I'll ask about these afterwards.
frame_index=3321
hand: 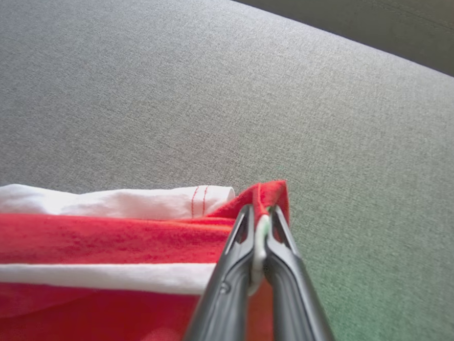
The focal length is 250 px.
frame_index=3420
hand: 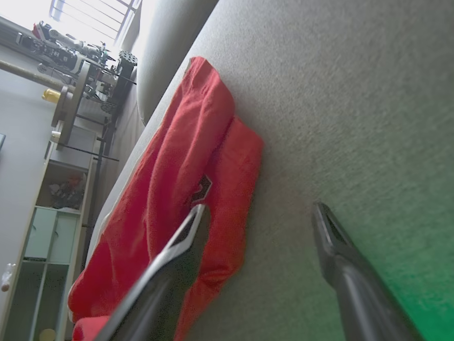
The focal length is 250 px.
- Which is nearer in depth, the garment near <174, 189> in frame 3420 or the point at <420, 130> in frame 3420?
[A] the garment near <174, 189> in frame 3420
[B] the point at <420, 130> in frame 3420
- B
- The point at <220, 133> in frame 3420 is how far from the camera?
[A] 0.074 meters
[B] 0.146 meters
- B
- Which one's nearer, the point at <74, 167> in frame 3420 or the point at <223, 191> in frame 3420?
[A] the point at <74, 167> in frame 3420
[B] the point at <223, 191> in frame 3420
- B
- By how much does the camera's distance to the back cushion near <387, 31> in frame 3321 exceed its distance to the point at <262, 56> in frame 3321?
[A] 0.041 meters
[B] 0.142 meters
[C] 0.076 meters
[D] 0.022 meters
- C
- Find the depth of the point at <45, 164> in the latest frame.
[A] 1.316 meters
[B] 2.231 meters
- B
